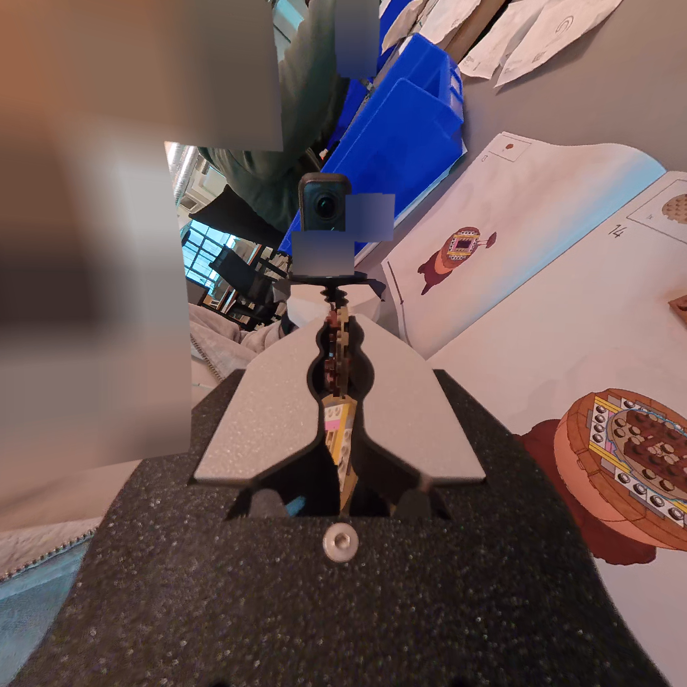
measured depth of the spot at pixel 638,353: 12.4 cm.
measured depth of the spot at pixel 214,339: 32.4 cm.
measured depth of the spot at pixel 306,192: 24.2 cm.
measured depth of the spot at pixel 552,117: 24.2 cm.
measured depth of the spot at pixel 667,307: 12.4 cm.
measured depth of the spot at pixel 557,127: 23.1 cm.
